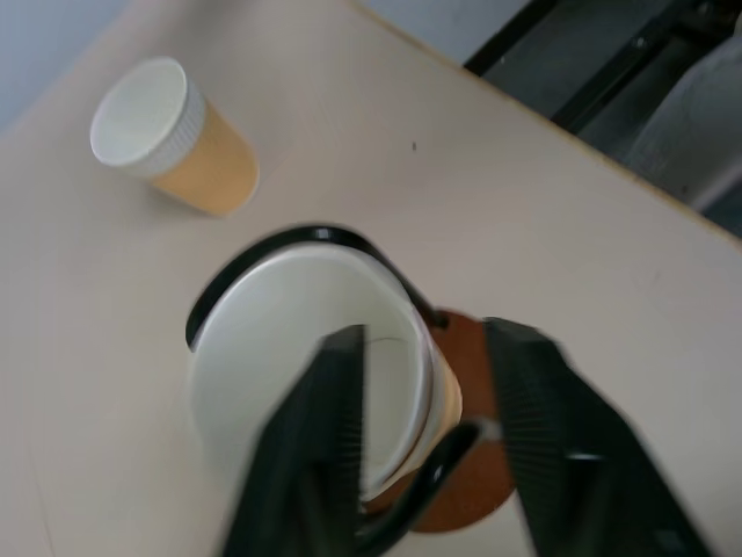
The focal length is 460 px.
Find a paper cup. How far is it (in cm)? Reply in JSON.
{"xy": [155, 130], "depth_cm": 23.7}
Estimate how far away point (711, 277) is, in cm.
19.7
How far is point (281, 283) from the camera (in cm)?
14.2
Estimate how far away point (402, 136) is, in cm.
26.8
